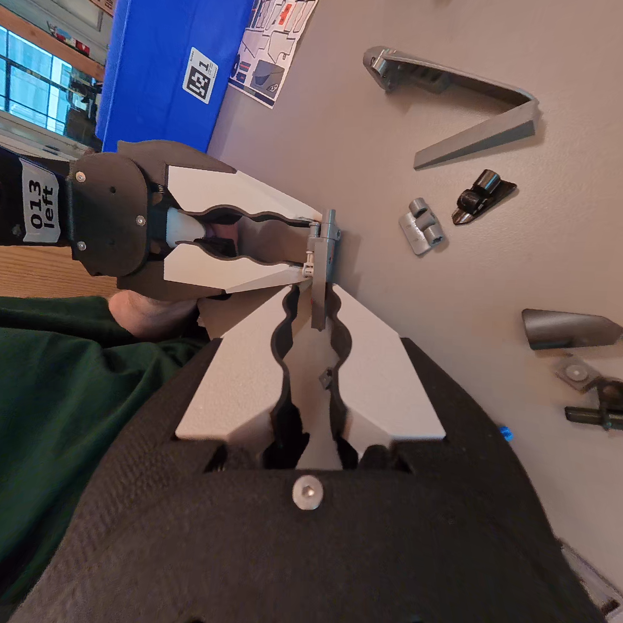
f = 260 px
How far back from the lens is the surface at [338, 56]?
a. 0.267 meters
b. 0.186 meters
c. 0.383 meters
b
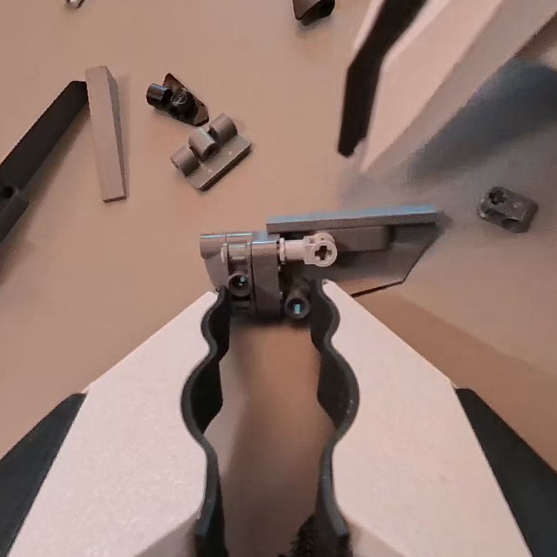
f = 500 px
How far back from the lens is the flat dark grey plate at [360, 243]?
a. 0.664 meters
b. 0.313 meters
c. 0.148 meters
c
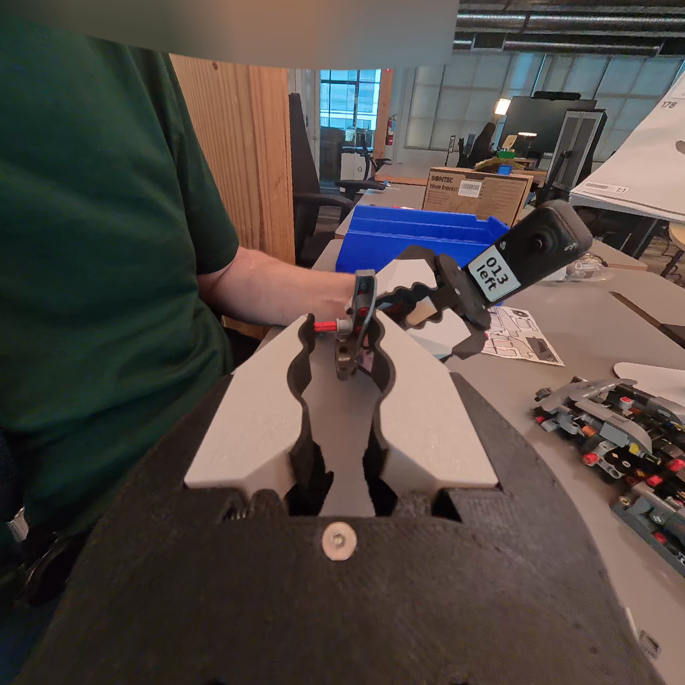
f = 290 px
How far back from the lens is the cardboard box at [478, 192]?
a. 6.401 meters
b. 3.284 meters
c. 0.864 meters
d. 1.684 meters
c
